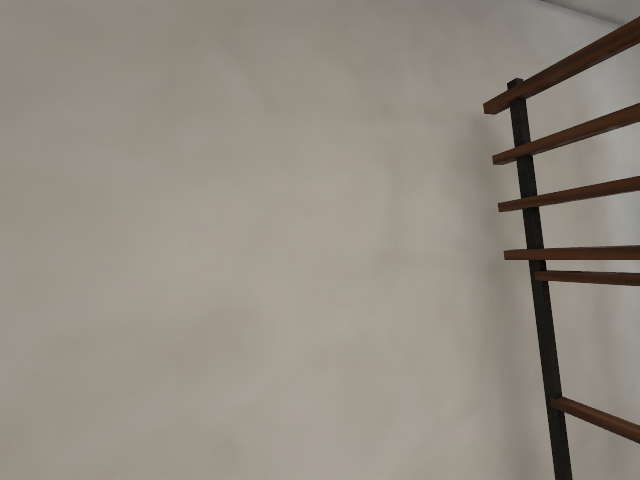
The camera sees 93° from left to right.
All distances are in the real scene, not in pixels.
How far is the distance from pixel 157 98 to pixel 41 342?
656mm

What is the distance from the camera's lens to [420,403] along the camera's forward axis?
1050 millimetres

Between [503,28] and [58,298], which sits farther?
[503,28]

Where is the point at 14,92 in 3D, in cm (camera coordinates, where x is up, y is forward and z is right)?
(34.2, 70.0, -70.9)

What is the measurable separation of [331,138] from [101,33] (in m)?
0.664

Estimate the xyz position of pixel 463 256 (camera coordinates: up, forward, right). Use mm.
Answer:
(-64, 1162, 553)

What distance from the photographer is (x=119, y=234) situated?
0.758 metres

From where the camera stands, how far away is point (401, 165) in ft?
3.556

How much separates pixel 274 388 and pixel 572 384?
1360mm

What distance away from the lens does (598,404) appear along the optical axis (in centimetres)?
140.3

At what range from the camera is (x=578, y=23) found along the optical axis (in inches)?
60.49

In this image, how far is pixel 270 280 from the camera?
34.96 inches

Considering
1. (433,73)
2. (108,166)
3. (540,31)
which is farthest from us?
(540,31)

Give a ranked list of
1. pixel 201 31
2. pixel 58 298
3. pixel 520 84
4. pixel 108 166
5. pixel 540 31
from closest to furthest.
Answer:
pixel 58 298 < pixel 108 166 < pixel 201 31 < pixel 520 84 < pixel 540 31

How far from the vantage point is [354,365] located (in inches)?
38.12

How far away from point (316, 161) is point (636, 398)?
6.526 feet

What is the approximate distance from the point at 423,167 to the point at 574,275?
580mm

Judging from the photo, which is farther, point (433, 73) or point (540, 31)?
point (540, 31)

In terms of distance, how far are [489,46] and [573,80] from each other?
567 millimetres

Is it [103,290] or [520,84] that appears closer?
[103,290]

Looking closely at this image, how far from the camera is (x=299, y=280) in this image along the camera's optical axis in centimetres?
92.0

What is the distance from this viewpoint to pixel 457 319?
113.2cm

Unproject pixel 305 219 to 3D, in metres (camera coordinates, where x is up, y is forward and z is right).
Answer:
(0.064, 0.939, -0.045)
